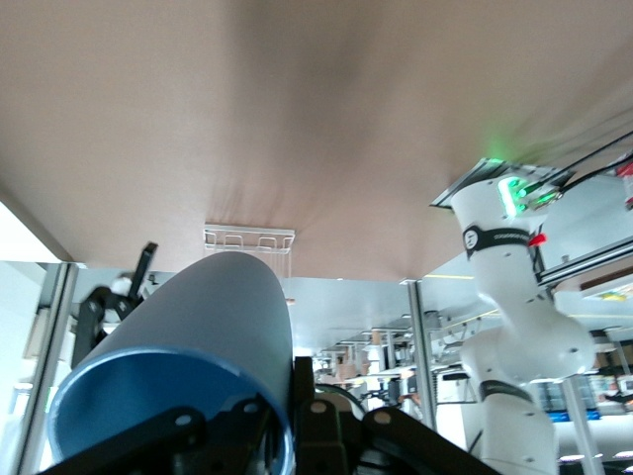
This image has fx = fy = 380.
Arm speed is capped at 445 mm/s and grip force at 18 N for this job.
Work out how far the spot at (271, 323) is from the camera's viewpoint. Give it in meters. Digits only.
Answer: 0.155
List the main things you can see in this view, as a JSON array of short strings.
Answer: ["blue-grey cup", "black gripper", "beige tabletop", "white wire rack", "white robot arm", "metal posts", "black cables"]
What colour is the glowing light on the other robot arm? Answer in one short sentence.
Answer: The glowing light is green.
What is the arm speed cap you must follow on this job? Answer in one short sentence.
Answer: The arm speed is capped at 445 mm/s.
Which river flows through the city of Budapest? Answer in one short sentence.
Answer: The Danube flows through Budapest.
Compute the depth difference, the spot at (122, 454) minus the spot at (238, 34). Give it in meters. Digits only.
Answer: -0.374
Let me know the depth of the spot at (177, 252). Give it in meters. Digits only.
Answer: 1.145
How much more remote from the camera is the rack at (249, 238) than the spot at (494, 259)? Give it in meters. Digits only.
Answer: 0.286
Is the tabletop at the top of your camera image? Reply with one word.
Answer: Yes
